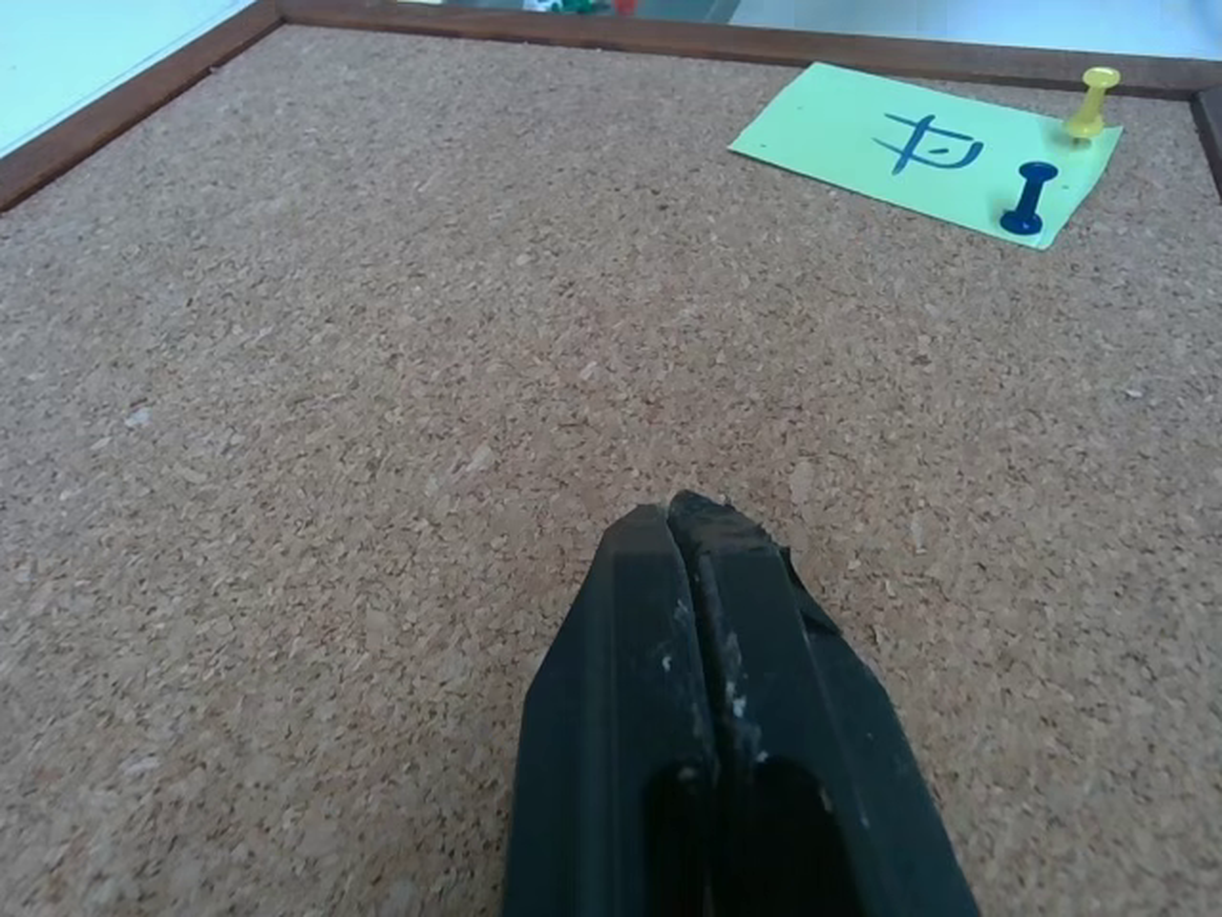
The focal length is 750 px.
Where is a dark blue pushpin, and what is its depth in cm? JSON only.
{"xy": [1032, 197], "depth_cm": 14.7}
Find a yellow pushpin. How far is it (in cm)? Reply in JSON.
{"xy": [1093, 102], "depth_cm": 15.9}
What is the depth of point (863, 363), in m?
0.13
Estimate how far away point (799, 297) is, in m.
0.14
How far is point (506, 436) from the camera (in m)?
0.12
